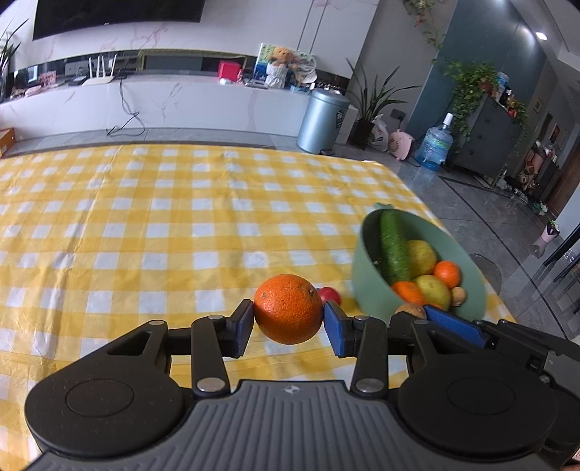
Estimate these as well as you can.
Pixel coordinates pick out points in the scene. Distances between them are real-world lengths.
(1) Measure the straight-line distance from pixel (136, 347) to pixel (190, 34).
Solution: roughly 193.4 cm
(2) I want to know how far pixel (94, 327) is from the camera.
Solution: roughly 21.0 cm
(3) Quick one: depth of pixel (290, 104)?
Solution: roughly 163.9 cm
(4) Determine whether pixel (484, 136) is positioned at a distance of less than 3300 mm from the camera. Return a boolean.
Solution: true
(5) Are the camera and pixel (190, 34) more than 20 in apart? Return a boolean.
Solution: true
